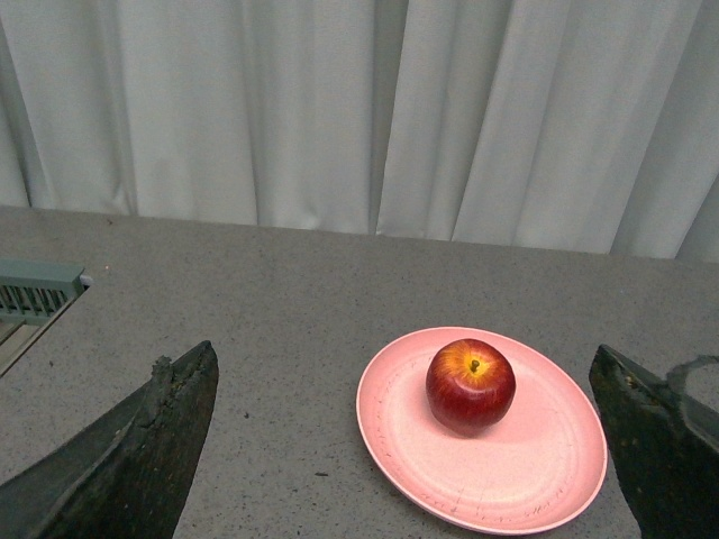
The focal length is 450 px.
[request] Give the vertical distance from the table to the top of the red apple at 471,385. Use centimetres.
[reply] 7.6 centimeters
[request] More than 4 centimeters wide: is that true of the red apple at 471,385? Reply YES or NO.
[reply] YES
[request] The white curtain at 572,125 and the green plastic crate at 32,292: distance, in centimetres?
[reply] 78.5 centimeters
